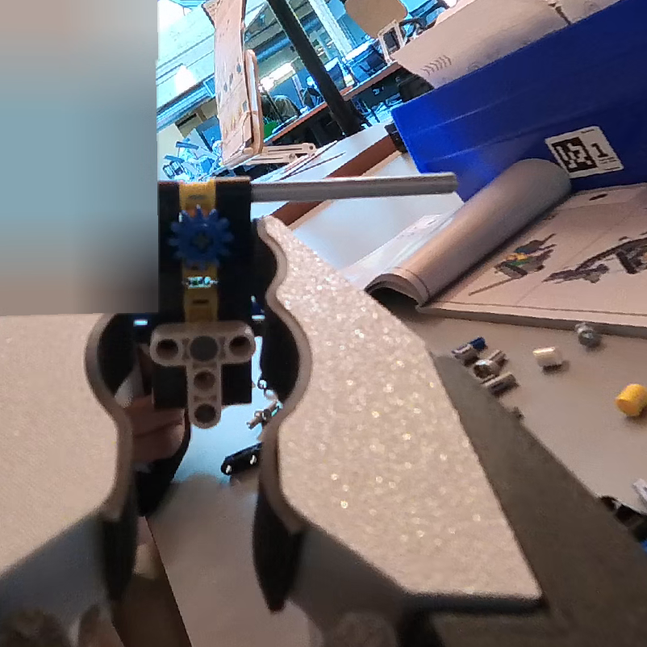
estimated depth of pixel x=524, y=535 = 8 centimeters
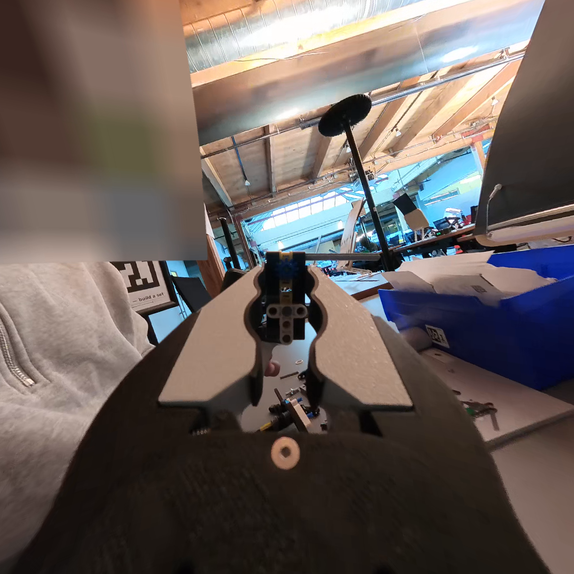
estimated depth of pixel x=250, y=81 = 225 centimeters
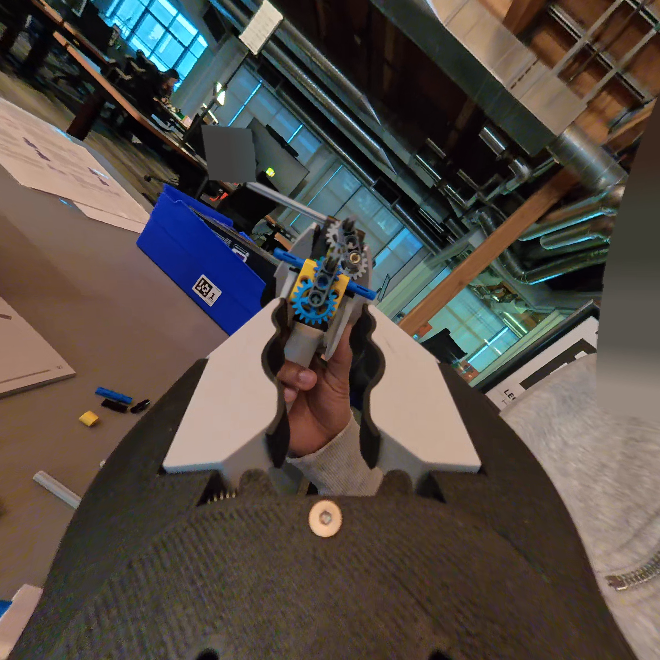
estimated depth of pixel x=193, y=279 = 42 centimeters
